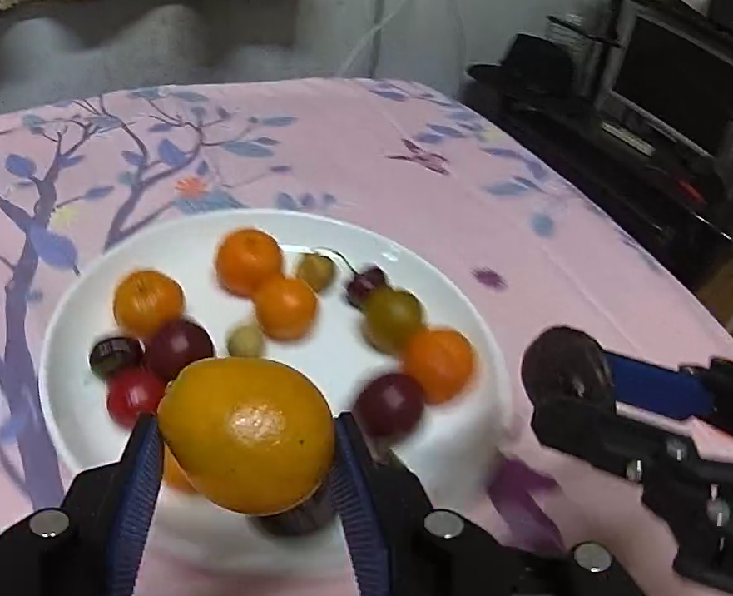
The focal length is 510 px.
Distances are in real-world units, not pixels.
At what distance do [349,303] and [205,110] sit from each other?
1.060 feet

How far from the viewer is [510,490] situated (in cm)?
26.9

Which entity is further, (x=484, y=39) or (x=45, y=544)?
(x=484, y=39)

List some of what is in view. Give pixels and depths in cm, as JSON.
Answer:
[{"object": "white plate", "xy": [334, 350], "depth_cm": 31.4}, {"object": "large orange fruit", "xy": [248, 437], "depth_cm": 10.2}, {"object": "TV stand", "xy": [592, 148], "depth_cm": 106.6}]

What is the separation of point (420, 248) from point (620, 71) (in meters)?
1.34

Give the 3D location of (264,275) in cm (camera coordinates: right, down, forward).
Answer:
(-6.3, -1.4, 31.4)

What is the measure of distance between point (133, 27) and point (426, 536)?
1.03 meters

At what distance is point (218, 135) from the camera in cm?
48.8

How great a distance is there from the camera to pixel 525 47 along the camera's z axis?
44.50 inches

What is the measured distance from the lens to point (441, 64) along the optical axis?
4.136ft

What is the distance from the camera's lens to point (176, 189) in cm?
39.7

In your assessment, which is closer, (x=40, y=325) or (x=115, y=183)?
(x=40, y=325)

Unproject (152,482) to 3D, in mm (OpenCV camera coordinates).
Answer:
(-45, 41, 99)

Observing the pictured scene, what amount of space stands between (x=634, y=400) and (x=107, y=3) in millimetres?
1003

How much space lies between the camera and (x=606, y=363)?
164mm

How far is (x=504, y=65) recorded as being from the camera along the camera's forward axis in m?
1.18

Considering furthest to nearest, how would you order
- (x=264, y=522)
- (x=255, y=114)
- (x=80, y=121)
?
(x=255, y=114) → (x=80, y=121) → (x=264, y=522)

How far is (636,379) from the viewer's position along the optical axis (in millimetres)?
178
